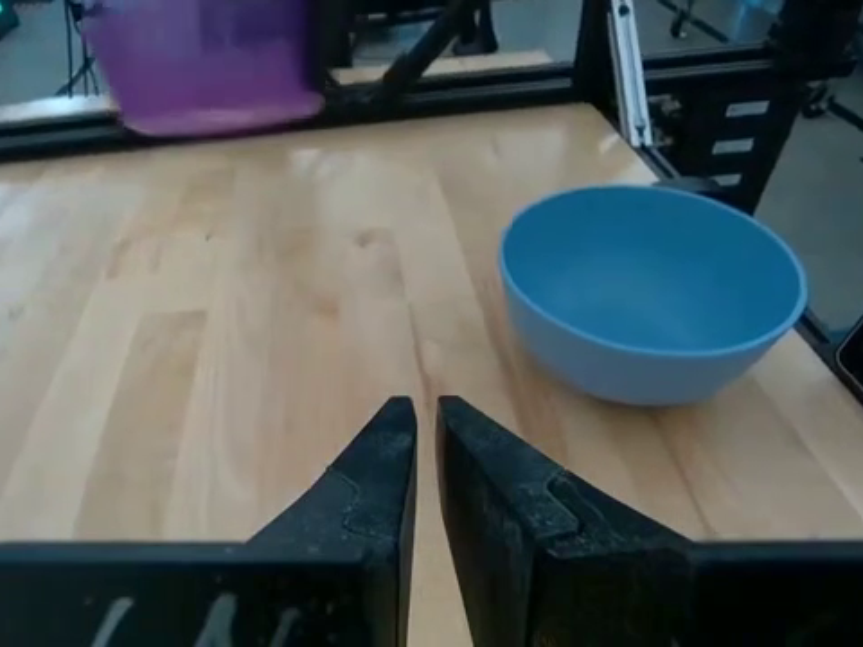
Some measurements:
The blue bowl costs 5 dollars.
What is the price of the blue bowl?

5 dollars

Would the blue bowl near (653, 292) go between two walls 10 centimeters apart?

no

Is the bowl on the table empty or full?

The bowl is empty.

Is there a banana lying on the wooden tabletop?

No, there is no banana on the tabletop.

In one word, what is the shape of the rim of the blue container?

Round

